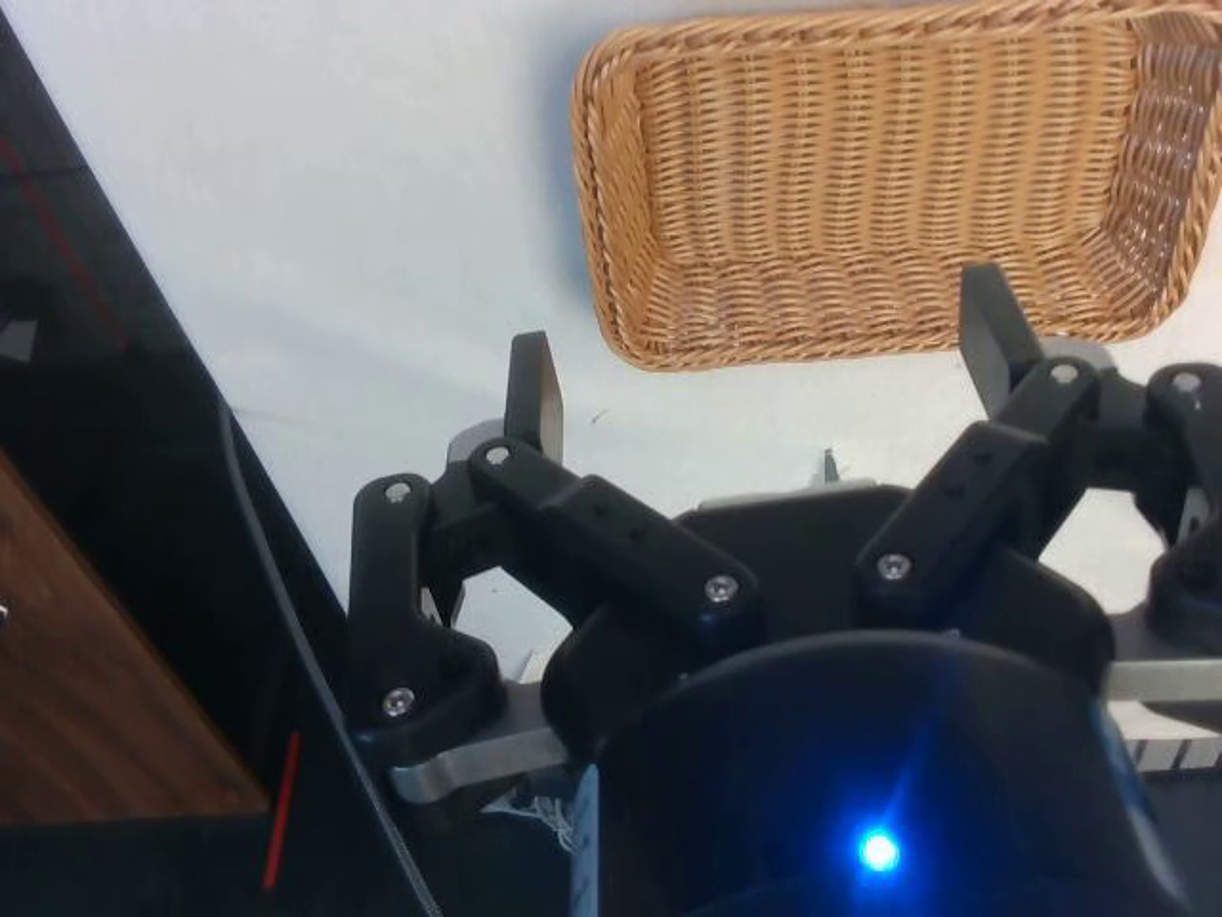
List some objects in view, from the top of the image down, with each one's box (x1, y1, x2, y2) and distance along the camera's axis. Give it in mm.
brown wicker basket: [573, 0, 1222, 369], 601 mm
brown wooden cabinet: [0, 455, 265, 825], 1105 mm

